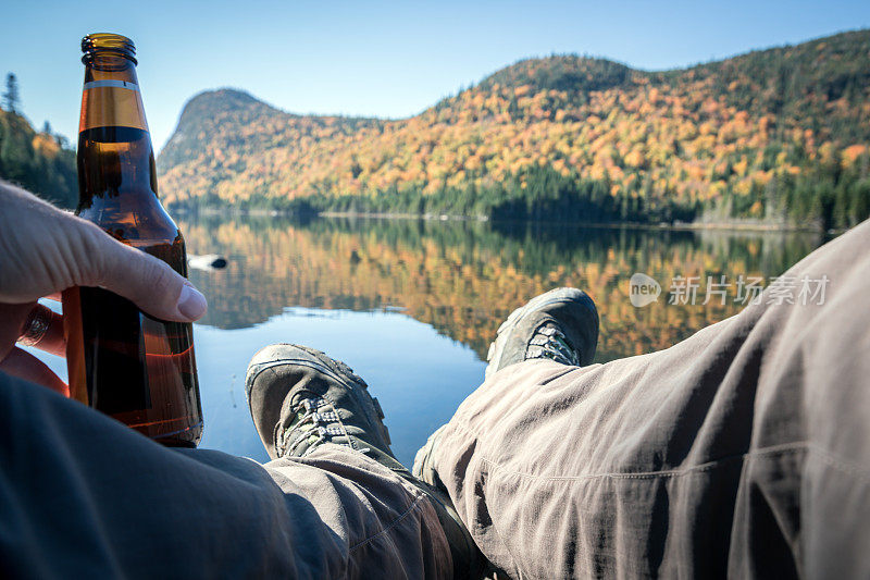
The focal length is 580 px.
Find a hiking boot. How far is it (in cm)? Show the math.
Location: (548, 331)
Endpoints: (486, 357), (597, 313)
Apparent span = √((597 − 486)² + (357 − 313)²) = 119 px
True span ≈ 11.5 cm
Distance = focal length × true span ÷ apparent span = 580 × 11.5 ÷ 119 = 56.1 cm
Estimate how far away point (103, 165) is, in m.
0.276
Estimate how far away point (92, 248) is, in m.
0.258
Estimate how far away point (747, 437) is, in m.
0.252
